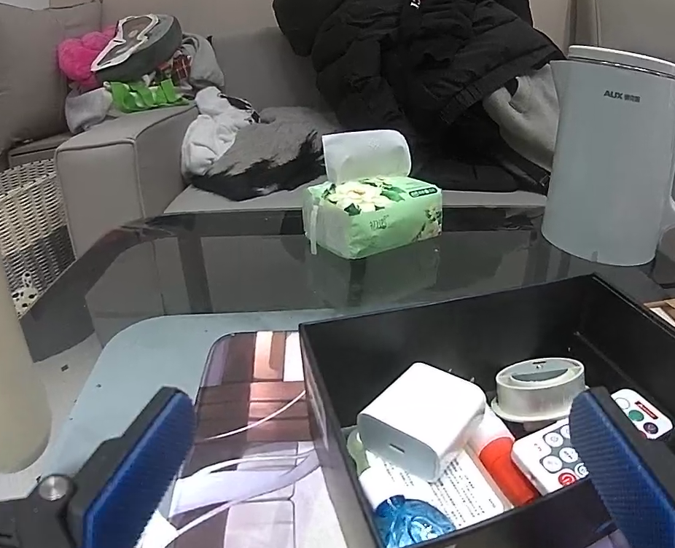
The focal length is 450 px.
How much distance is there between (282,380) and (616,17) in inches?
63.19

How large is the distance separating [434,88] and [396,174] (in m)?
0.48

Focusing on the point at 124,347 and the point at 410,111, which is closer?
the point at 124,347

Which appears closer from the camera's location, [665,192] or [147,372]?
[147,372]

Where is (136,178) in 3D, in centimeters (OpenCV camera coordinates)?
(-36.7, -16.9, 74.1)

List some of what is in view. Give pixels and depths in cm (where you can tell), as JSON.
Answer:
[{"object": "black box", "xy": [533, 542], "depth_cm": 12.2}, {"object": "blue bottle", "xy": [409, 520], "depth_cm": 14.8}, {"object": "white charger", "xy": [423, 422], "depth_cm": 17.6}, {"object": "white kettle", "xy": [620, 156], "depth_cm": 37.0}, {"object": "red-capped tube", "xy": [500, 455], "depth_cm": 18.9}, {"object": "glass table", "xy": [212, 272]}]

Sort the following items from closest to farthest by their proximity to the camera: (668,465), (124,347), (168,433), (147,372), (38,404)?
(668,465), (168,433), (38,404), (147,372), (124,347)

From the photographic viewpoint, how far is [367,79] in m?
0.92

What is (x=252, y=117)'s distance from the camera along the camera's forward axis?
3.841 feet

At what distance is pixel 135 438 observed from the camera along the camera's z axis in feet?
0.28

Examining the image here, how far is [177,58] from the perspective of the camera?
115.3 cm

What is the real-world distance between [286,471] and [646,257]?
430 mm

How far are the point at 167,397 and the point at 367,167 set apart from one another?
0.37m

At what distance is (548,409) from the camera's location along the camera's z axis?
19.9 centimetres

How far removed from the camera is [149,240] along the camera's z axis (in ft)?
1.64

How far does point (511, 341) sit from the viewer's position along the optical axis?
9.20 inches

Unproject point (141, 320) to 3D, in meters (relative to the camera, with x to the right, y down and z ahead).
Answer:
(-0.164, 0.039, 0.347)

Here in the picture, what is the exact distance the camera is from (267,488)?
0.20 m
